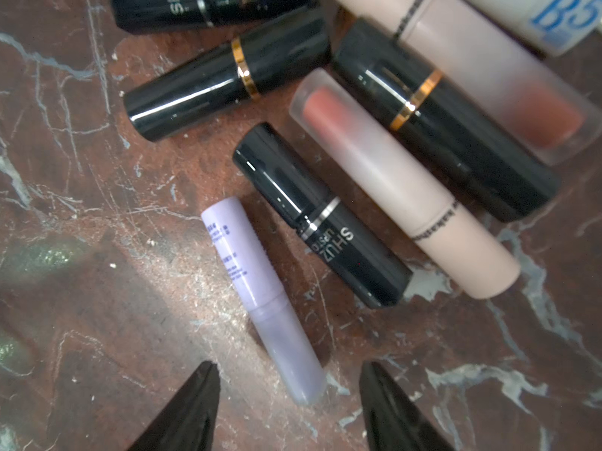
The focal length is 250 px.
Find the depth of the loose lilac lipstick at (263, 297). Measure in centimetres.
9.7 cm.
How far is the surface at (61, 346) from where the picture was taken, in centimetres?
13.0 cm.
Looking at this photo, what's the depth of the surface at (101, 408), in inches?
5.1 in.
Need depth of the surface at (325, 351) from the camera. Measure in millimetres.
112 mm.
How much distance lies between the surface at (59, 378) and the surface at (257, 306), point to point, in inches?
5.2 in.
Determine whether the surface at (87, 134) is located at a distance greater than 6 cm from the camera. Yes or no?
Yes.
